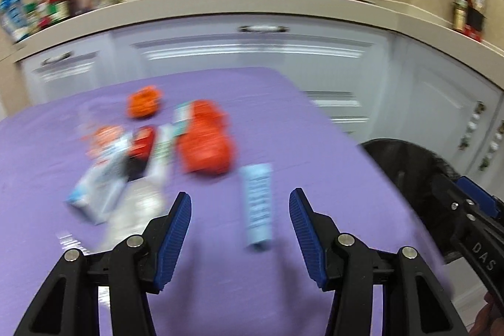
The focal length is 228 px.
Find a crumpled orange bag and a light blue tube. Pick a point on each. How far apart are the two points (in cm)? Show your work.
Crumpled orange bag: at (205, 147), depth ≈ 19.7 cm
Light blue tube: at (257, 206), depth ≈ 17.1 cm
Gap across the image ≈ 6.3 cm
Depth gap = 19.7 - 17.1 = 2.6 cm
Distance = √(gap across the image² + depth gap²) = √(6.3² + 2.6²) = 6.8 cm
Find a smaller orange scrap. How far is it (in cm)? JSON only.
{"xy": [144, 103], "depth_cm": 29.1}
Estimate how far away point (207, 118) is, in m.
0.219
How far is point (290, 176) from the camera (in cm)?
21.1
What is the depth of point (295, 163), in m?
0.225
